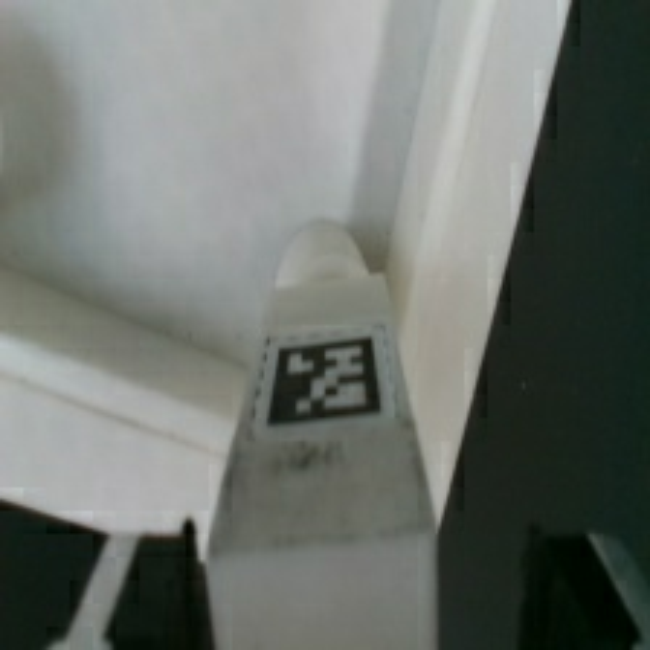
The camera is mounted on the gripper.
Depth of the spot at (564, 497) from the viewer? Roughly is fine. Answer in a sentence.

I'd say 19 centimeters.

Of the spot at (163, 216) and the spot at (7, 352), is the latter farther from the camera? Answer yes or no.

no

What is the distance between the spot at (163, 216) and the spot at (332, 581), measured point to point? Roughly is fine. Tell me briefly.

About 10 centimeters.

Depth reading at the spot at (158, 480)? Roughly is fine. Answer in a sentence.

It's about 13 centimeters away.

